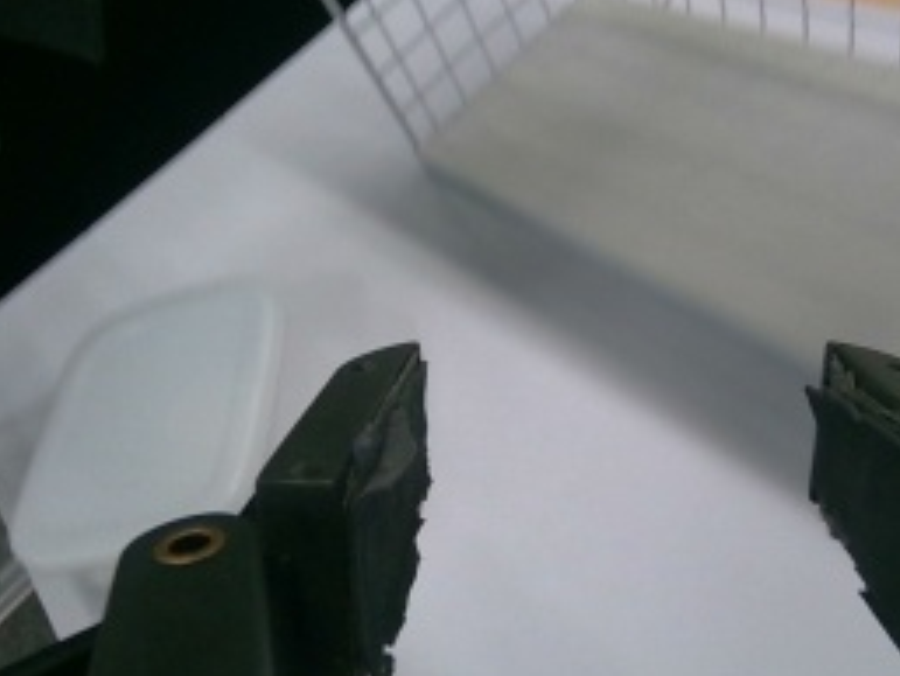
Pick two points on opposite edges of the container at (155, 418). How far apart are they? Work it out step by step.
Real span: about 13.0 cm
Edge pixels: (10, 542), (281, 331)
Span in the image = sqrt((281 - 10)^2 + (542 - 331)^2) = 343 px
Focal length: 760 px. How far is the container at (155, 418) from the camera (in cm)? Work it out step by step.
Depth = focal length * real span / span in the image = 760 * 13.0 / 343 = 28.8 cm
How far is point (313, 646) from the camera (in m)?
0.072
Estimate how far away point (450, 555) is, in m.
0.308
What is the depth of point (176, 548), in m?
0.068
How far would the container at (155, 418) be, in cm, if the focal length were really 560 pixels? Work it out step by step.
Depth = focal length * real span / span in the image = 560 * 13.0 / 343 = 21.2 cm
